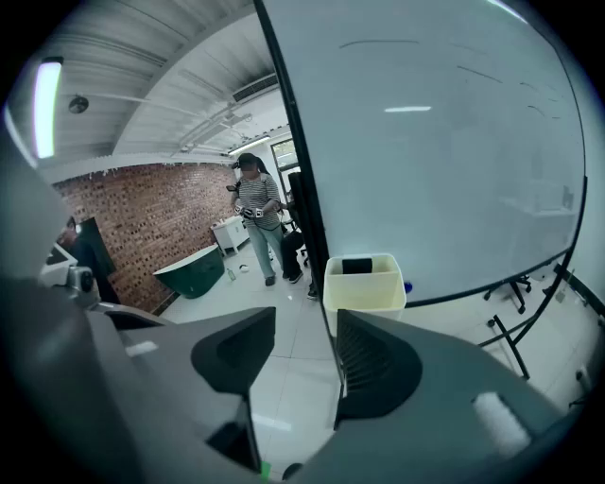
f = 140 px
Depth comparison of the pale yellow plastic whiteboard box located at column 365, row 292 and the black block eraser located at column 356, row 266: the farther is the black block eraser.
For the surface at column 236, row 291 versus the surface at column 417, row 144, the deeper object is the surface at column 236, row 291.
How much farther the surface at column 205, row 150 is than the surface at column 279, row 235 from the camera: 1294 mm.
